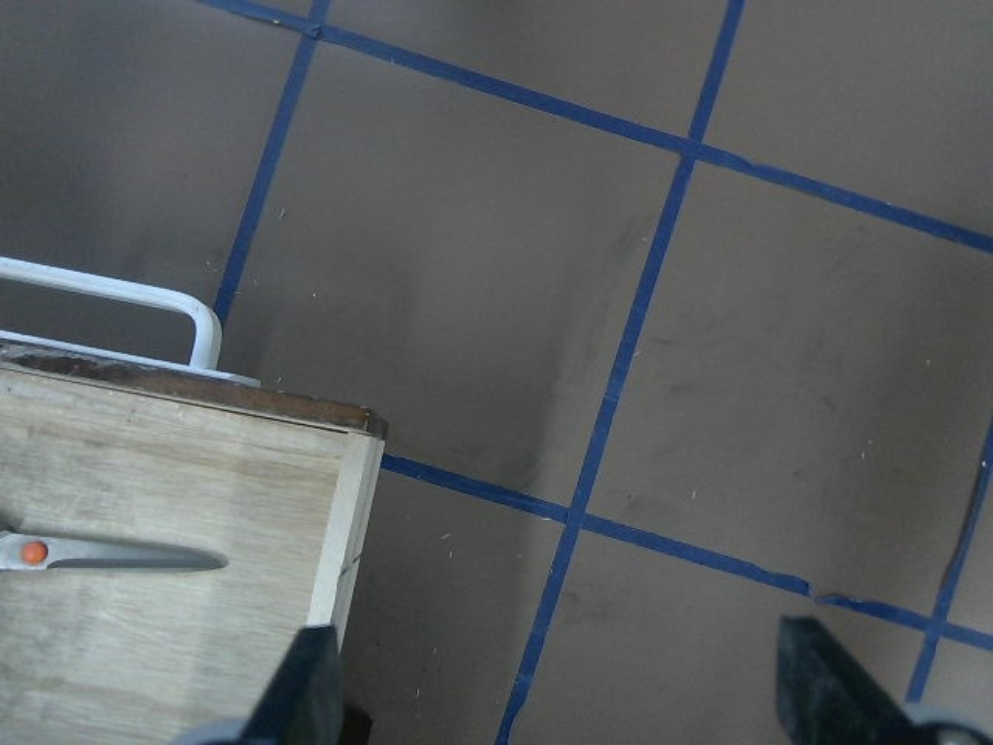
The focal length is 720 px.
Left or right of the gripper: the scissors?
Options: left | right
left
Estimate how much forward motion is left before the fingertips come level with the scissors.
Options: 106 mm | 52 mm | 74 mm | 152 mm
152 mm
